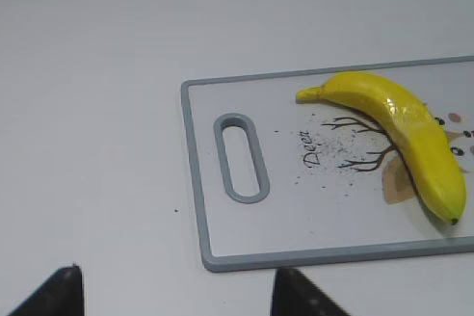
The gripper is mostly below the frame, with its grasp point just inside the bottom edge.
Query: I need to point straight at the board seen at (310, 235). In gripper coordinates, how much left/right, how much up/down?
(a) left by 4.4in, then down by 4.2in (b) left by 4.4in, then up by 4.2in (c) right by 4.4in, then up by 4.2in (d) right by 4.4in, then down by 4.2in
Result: (d) right by 4.4in, then down by 4.2in
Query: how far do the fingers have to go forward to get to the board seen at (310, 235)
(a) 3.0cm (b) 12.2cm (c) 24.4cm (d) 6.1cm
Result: (c) 24.4cm
